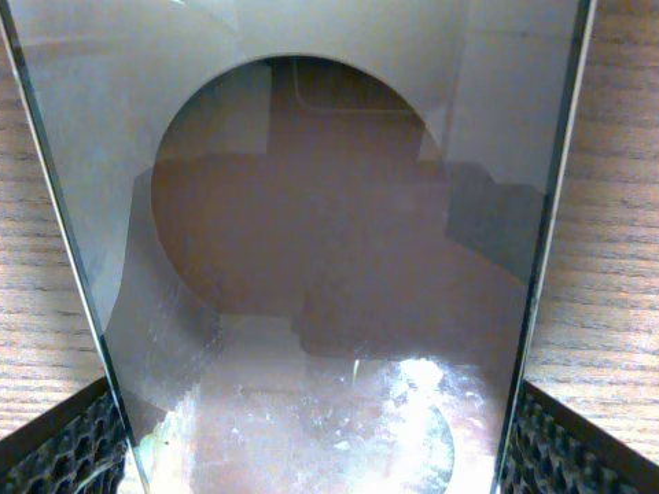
the spot at pixel x=457, y=118 camera range ... 7.3cm.
straight-line distance the spot at pixel x=457, y=118 to the spot at pixel x=527, y=124 ... 1.2cm.
the spot at pixel x=105, y=438 depth from viewpoint ... 8.6cm.
distance from camera to the spot at pixel x=527, y=124 ... 7.3cm.
distance camera to the spot at pixel x=652, y=209 ... 8.0cm.
